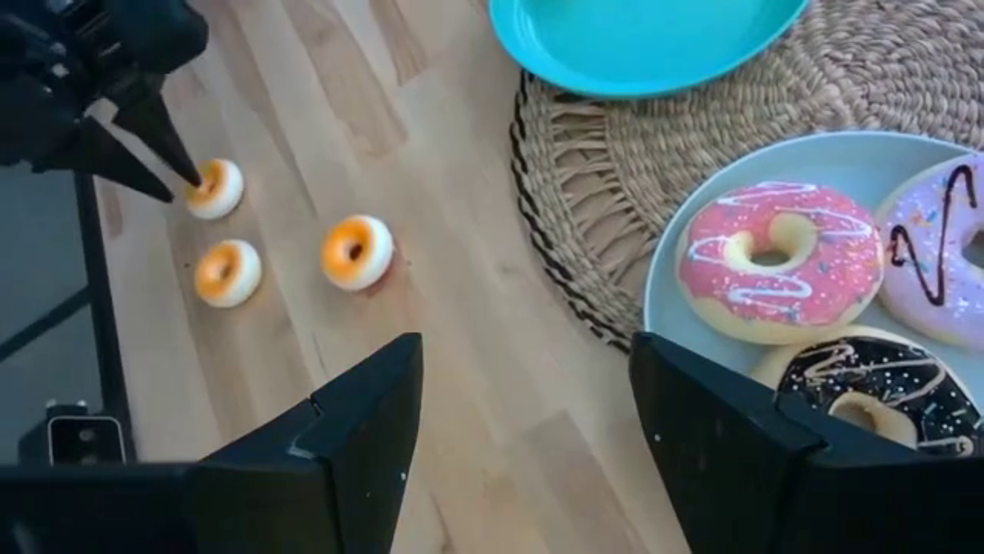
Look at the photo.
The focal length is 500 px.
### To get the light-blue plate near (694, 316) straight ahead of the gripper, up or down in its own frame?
down

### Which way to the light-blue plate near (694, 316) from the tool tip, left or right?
right

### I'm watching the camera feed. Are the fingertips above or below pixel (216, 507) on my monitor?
above

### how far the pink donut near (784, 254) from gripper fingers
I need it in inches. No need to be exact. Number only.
7

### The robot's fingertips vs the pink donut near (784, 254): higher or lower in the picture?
lower

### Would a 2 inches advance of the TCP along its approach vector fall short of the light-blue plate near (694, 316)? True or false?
true

